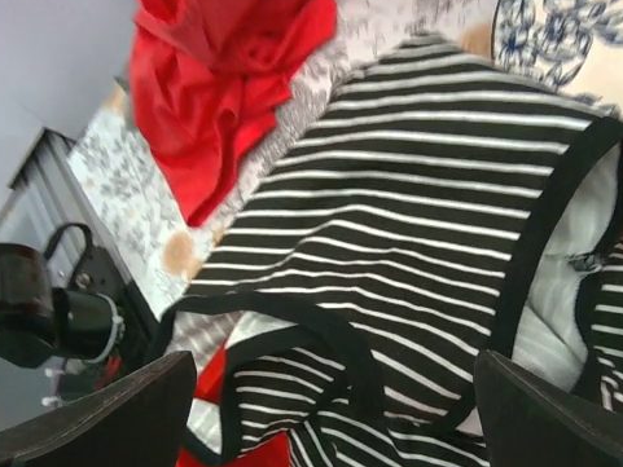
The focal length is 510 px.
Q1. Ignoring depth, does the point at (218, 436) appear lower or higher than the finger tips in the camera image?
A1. lower

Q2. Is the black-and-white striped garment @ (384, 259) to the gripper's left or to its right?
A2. right

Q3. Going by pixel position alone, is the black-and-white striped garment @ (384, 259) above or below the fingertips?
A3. above

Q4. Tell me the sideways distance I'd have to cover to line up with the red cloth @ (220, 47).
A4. left 9cm

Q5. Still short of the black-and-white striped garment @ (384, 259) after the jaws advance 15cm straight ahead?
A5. no

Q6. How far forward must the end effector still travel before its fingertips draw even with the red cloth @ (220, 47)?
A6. approx. 32cm

